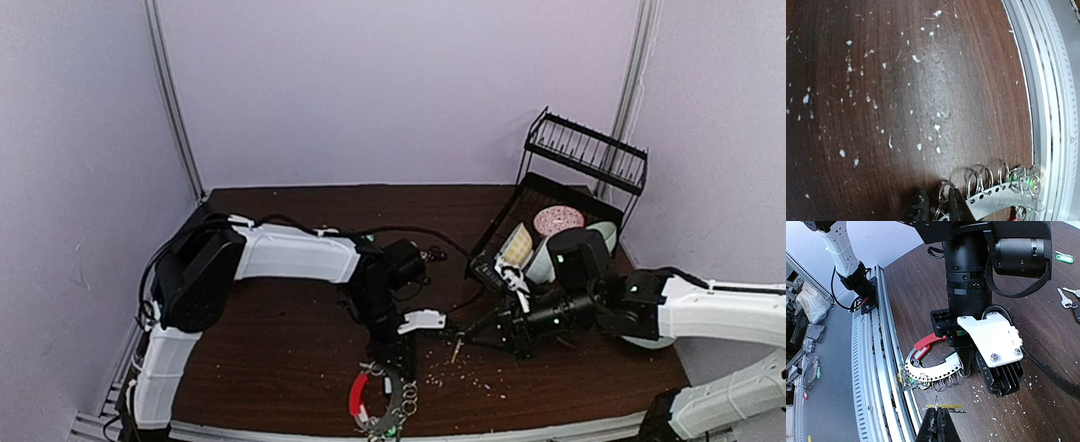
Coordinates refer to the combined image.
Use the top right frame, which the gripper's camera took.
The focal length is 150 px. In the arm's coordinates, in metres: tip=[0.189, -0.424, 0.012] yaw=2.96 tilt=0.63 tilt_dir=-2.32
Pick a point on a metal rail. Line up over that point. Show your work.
Metal rail: at (1048, 92)
Where the gripper would land: (938, 194)
Offset right in the picture ≈ 0.149 m
Offset up in the picture ≈ 0.086 m
Picture right, in the arm's axes = (cos(yaw), sin(yaw)) = (cos(2.96), sin(2.96)) = (-0.984, 0.181)
Picture up, in the arm's axes = (-sin(yaw), cos(yaw)) = (-0.181, -0.984)
Move = offset right · picture right + offset up · picture up = 0.149 · (-0.984, 0.181) + 0.086 · (-0.181, -0.984) = (-0.162, -0.058) m
New position = tip + move = (0.189, -0.424) + (-0.162, -0.058) = (0.027, -0.482) m
Distance to move = √((-0.162)² + (-0.058)²) = 0.172 m
Lined up to begin with (within 0.02 m)? 0.172 ≥ 0.02, so no
